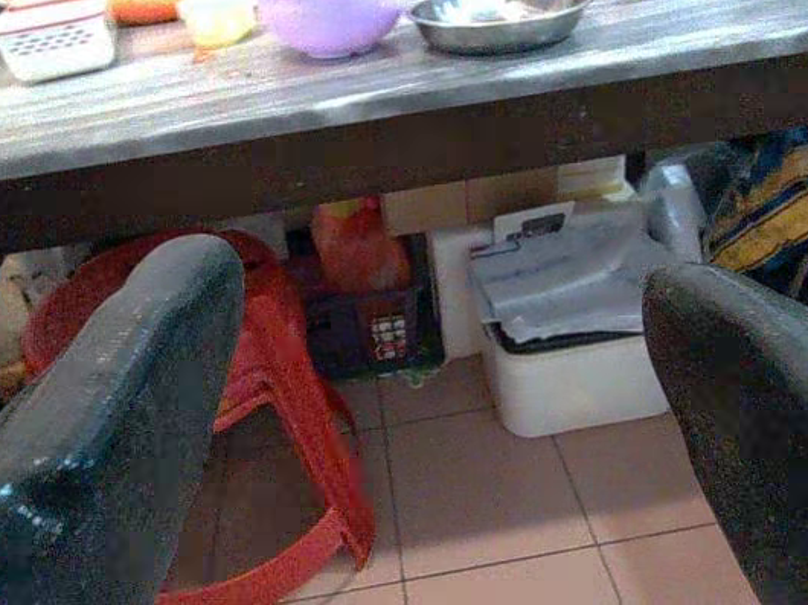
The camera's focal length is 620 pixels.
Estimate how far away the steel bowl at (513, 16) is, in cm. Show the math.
Real size ≈ 12.9 cm
Endpoints: (418, 25), (581, 10)
Apparent size = √((581 − 418)² + (25 − 10)²) = 164 px
Depth = focal length × real size / apparent size = 620 × 12.9 / 164 = 48.8 cm
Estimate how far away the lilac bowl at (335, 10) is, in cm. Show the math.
Real size ≈ 12.4 cm
Endpoints: (261, 20), (406, 1)
Apparent size = √((406 − 261)² + (20 − 1)²) = 146 px
Depth = focal length × real size / apparent size = 620 × 12.4 / 146 = 52.7 cm
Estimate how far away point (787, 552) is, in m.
0.07
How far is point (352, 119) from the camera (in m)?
0.45
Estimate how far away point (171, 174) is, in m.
0.46
